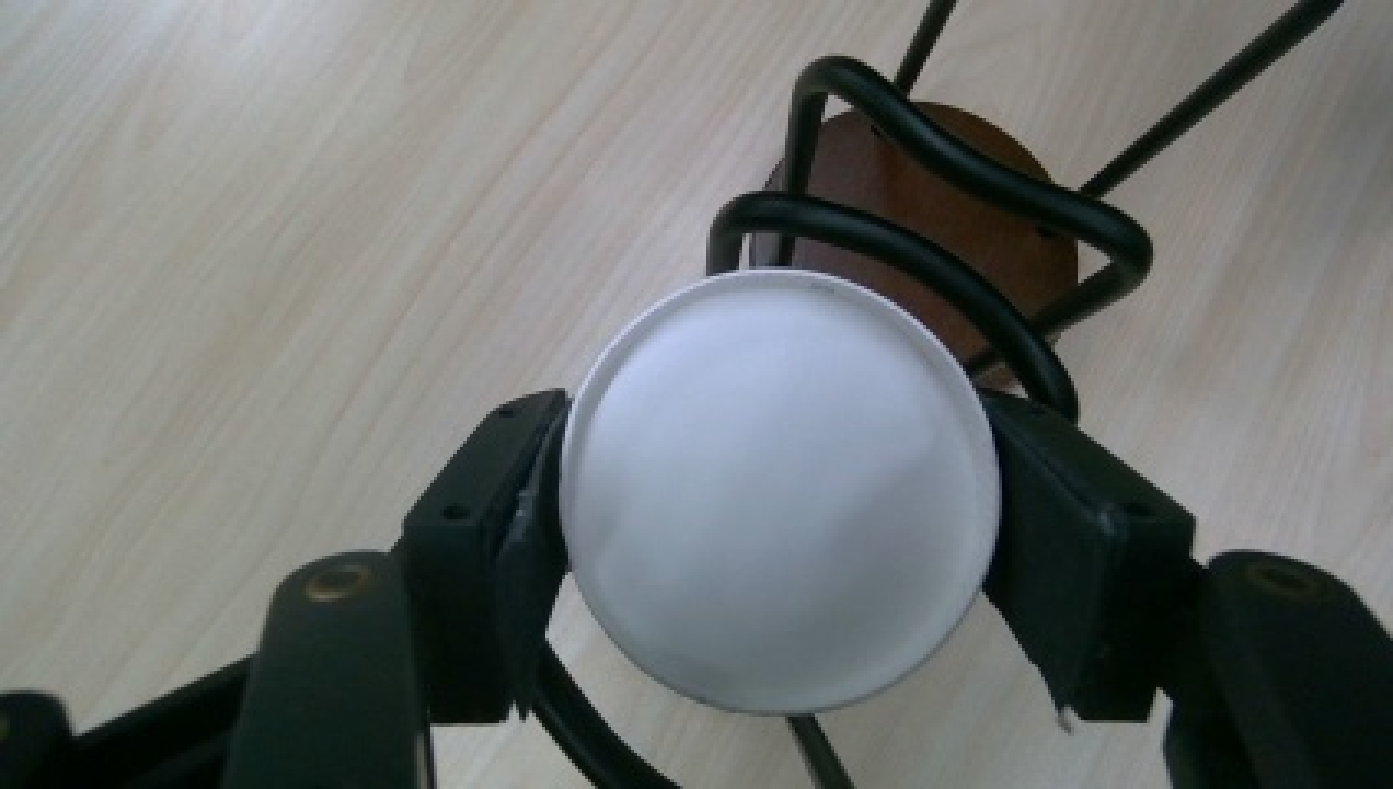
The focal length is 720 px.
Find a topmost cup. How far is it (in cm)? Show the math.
Position in the image: (783, 484)
Endpoints: (780, 271), (780, 715)
Span in the image = 715 − 271 = 444 px
Actual span ≈ 5.0 cm
Distance = focal length × actual span ÷ span in the image = 720 × 5.0 ÷ 444 = 8.1 cm
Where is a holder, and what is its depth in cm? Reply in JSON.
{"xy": [921, 248], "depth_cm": 10.8}
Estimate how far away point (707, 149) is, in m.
0.252
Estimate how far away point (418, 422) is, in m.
0.235
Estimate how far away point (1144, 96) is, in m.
0.255
